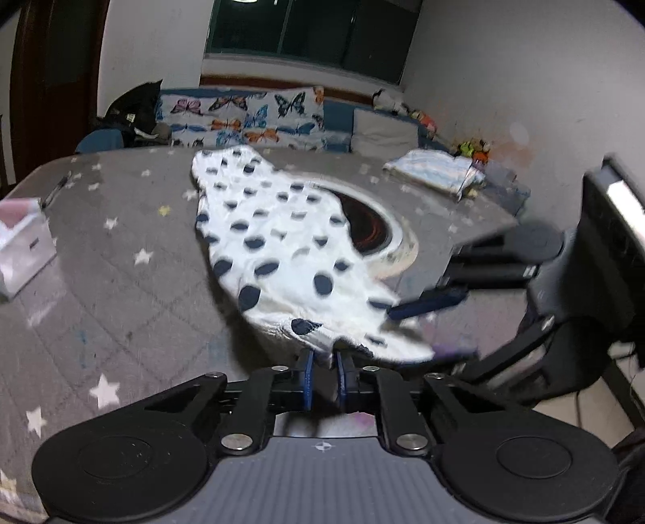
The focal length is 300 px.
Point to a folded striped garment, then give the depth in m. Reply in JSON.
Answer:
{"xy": [435, 174], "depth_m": 0.681}

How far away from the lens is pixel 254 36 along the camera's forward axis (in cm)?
218.4

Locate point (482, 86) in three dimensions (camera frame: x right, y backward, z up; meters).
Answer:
(1.339, -1.967, 1.514)

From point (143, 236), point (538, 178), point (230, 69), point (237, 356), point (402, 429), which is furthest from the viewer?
point (230, 69)

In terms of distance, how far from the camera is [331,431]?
177 mm

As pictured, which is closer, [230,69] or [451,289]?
[451,289]

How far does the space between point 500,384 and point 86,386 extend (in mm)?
271

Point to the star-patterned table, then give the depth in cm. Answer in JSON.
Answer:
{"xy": [121, 250], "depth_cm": 27.8}

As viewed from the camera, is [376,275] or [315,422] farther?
[376,275]

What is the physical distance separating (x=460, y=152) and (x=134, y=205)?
239.1cm

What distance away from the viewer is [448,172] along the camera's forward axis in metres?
0.680

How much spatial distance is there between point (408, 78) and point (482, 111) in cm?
116.1

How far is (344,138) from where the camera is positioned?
2.208 meters

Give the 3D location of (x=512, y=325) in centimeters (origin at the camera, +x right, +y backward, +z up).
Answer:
(23.4, -31.2, -7.4)

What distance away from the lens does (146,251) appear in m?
0.286

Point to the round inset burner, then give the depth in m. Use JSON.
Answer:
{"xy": [384, 238], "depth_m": 0.418}

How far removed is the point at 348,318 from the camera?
0.214 metres

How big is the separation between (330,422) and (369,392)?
107 mm

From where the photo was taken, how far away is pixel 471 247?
20.2cm

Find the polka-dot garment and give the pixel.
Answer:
[281, 245]

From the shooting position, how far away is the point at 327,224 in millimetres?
368
